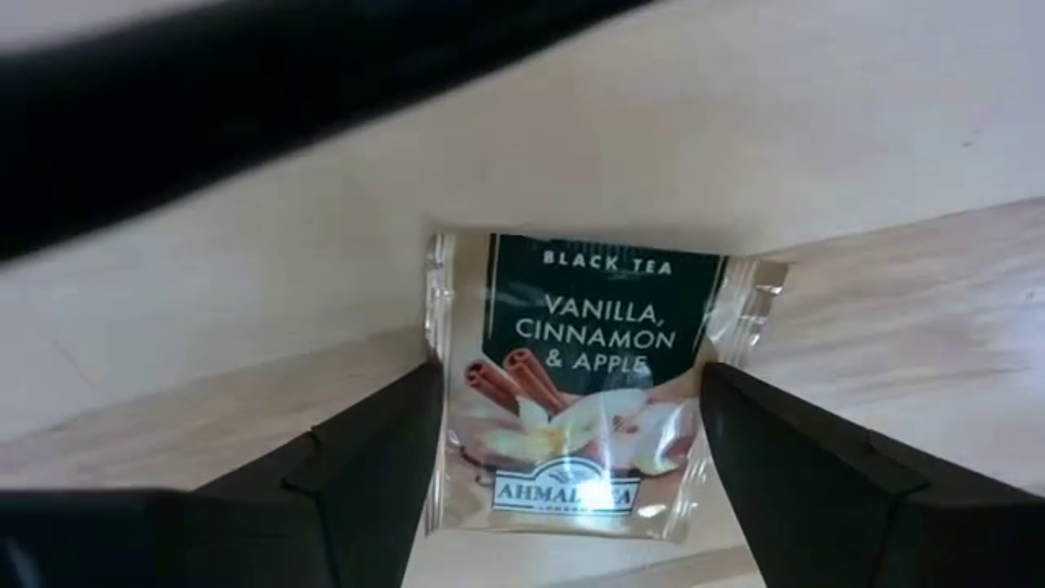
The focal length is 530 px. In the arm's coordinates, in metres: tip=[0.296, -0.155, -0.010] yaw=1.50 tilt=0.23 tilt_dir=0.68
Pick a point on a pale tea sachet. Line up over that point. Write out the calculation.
Pale tea sachet: at (572, 400)
Spot straight below the gripper: (574, 391)
Offset right in the image ≈ 0.000 m
Offset up in the image ≈ -0.001 m
Image right, in the arm's axes = (cos(yaw), sin(yaw)) = (cos(1.50), sin(1.50)) = (0.071, 0.997)
Image up, in the arm's axes = (-sin(yaw), cos(yaw)) = (-0.997, 0.071)
Move = offset right × image right + offset up × image up = 0.000 × (0.071, 0.997) + (-0.001) × (-0.997, 0.071) = (0.001, 0.000) m
Goal = tip + move = (0.296, -0.155) + (0.001, 0.000) = (0.297, -0.155) m
Distance to move = √(0.001² + 0.000²) = 0.001 m
Lined up before moving (within 0.02 m)? 0.001 < 0.02, so yes
